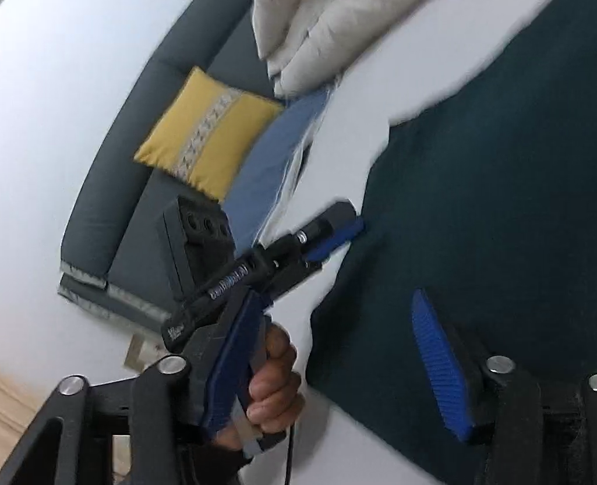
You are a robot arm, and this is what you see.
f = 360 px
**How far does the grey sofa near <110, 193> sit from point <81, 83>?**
~59 cm

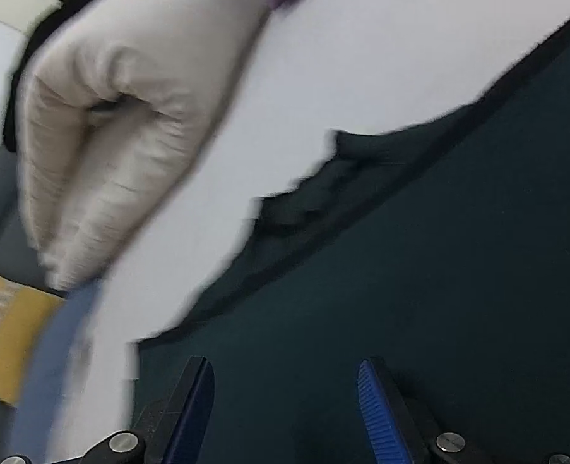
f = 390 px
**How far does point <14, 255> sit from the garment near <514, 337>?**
~161 cm

